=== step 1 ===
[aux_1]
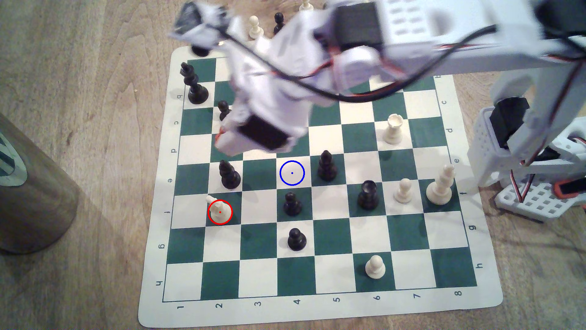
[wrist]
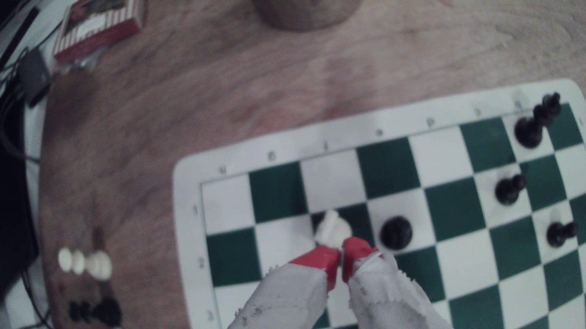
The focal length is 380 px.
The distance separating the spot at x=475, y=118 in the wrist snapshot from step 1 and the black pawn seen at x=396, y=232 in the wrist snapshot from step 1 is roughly 10.5 cm.
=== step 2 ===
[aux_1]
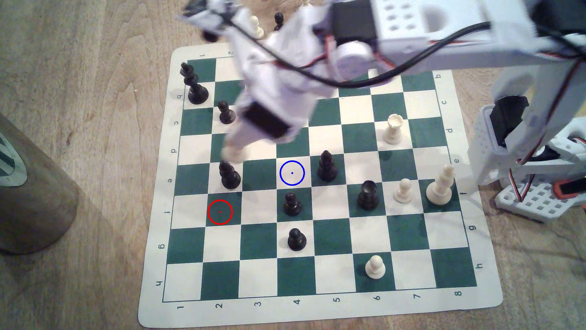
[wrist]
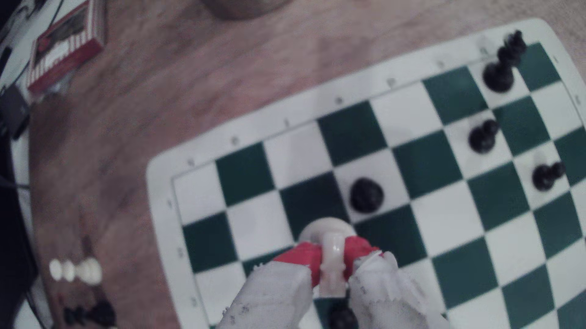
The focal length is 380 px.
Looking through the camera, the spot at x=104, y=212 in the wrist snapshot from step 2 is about 27.1 cm away.
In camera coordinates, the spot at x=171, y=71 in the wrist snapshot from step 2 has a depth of 28.8 cm.
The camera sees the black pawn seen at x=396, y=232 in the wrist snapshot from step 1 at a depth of 20.7 cm.
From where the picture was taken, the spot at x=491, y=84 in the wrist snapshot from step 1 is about 24.7 cm away.
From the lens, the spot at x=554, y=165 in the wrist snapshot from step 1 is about 21.8 cm away.
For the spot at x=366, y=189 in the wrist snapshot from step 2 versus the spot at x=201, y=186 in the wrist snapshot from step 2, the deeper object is the spot at x=201, y=186 in the wrist snapshot from step 2.
